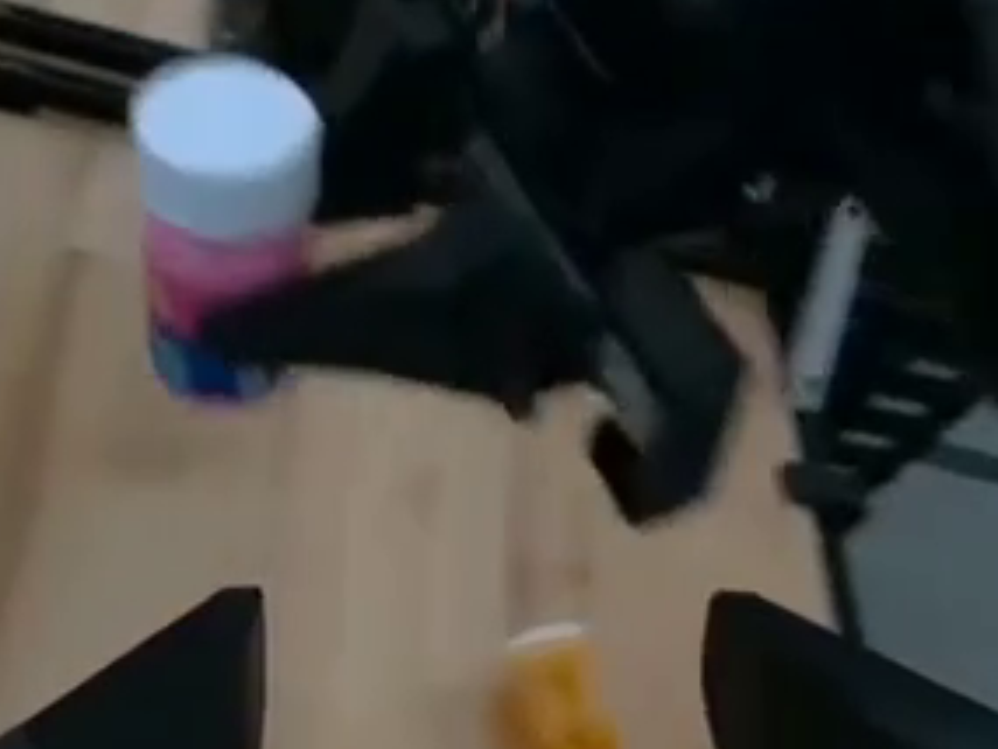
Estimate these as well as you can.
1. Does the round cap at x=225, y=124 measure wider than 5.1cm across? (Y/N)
N
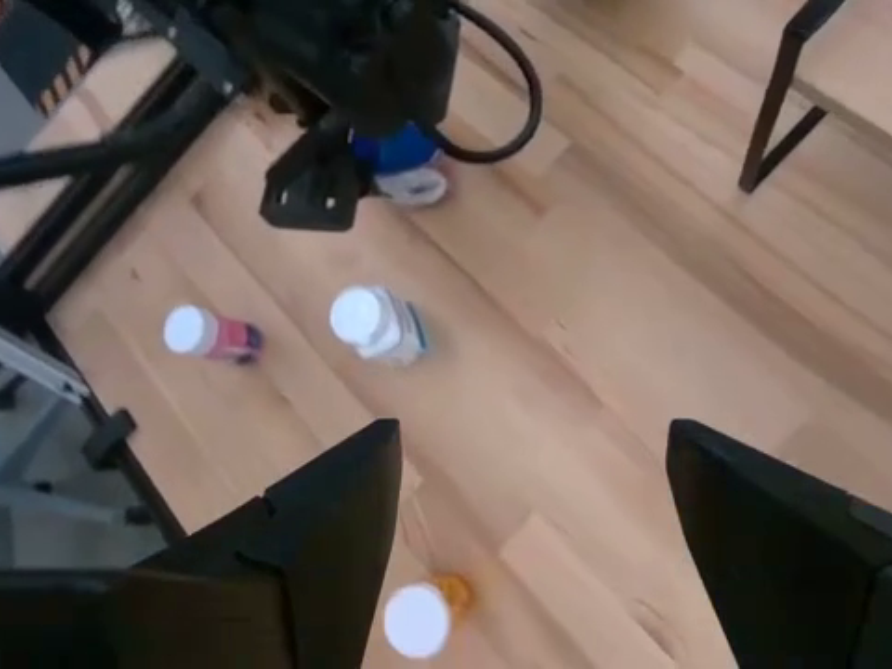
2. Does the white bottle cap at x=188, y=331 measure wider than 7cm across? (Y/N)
N
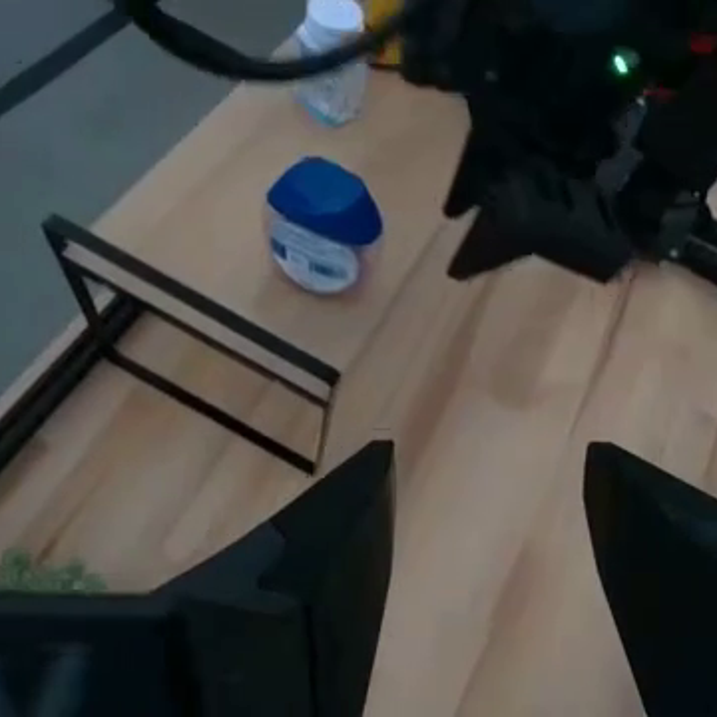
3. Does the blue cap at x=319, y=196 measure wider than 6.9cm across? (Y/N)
N
